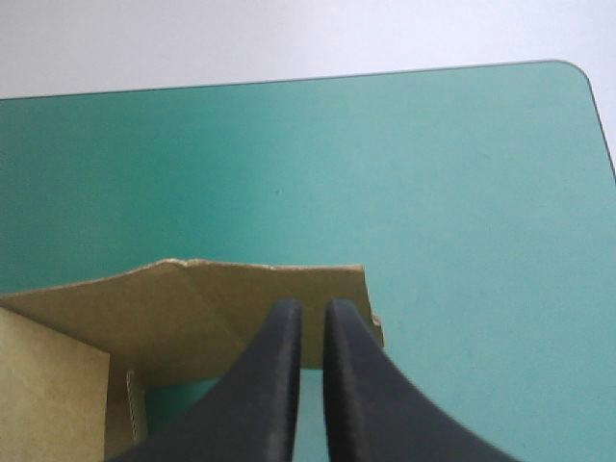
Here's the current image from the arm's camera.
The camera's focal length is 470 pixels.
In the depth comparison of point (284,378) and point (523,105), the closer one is point (284,378).
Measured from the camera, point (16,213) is 507 millimeters away.
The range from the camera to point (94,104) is 564 millimeters.
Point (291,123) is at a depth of 511 millimeters.
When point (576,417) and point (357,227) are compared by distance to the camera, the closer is point (576,417).
